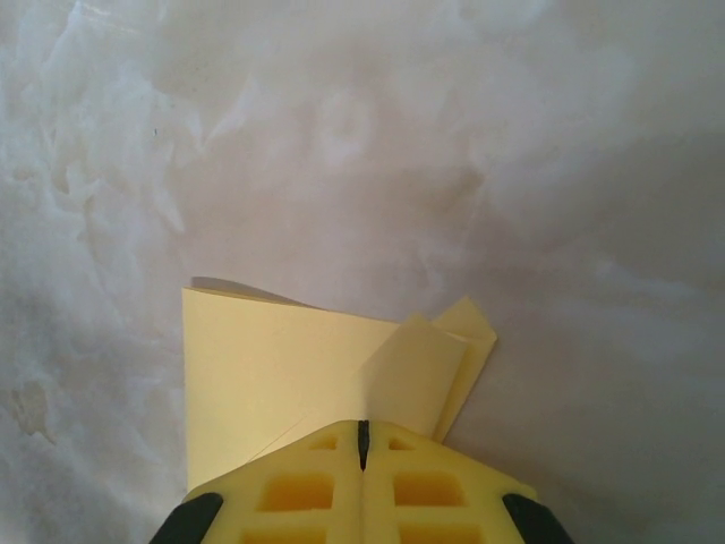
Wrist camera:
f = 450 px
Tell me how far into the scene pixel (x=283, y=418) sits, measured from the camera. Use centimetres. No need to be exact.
It's about 11 centimetres away.

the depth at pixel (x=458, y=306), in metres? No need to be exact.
It's 0.08 metres away.

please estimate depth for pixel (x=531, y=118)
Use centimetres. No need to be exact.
The camera is 7 centimetres from pixel (x=531, y=118).

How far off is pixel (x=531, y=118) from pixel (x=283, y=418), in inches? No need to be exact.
Best guess: 3 inches.

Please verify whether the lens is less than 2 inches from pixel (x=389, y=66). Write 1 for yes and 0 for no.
0

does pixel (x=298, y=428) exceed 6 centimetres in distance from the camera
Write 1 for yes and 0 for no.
1

